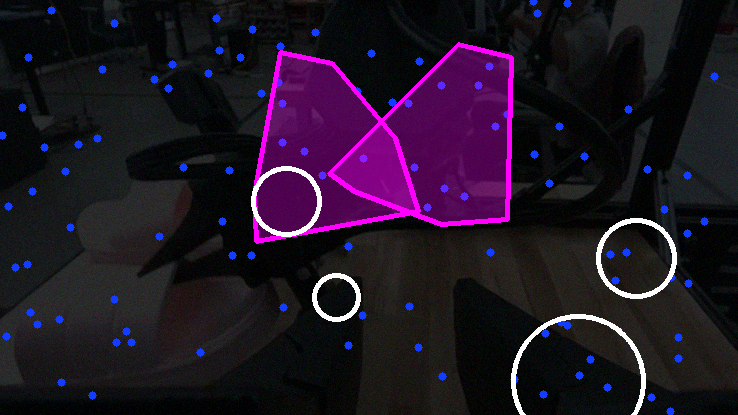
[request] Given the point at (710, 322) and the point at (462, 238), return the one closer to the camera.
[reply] the point at (710, 322)
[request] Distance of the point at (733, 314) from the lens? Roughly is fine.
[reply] 81cm
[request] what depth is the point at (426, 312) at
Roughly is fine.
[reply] 59cm
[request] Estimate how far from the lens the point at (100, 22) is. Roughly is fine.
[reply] 528cm
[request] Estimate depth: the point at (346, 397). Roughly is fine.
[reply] 8cm
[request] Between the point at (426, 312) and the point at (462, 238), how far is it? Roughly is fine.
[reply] 21cm
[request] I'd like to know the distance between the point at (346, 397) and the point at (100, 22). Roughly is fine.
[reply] 644cm
